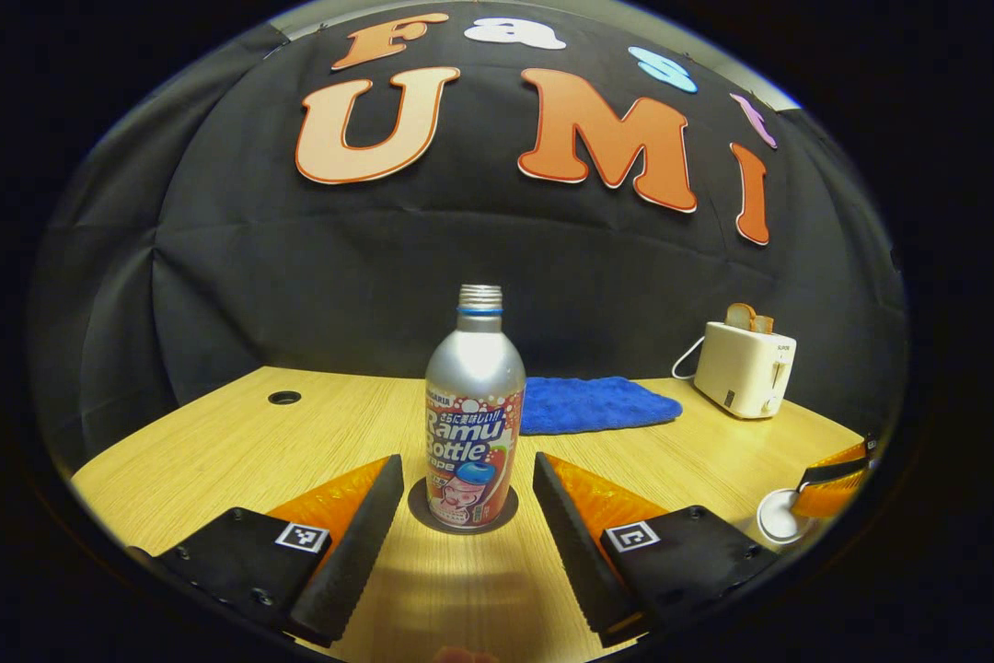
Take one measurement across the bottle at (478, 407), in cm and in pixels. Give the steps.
Real size ≈ 5.7 cm
Edges: (425, 407), (523, 407)
Size in the image = 523 - 425 = 98 px
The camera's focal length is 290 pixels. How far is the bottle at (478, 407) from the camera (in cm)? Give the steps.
Depth = focal length * real size / size in the image = 290 * 5.7 / 98 = 16.9 cm
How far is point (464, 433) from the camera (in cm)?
15.9
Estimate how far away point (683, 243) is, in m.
0.441
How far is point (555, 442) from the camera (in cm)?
31.2
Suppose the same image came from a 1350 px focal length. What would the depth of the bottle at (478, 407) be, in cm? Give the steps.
Depth = focal length * real size / size in the image = 1350 * 5.7 / 98 = 78.5 cm
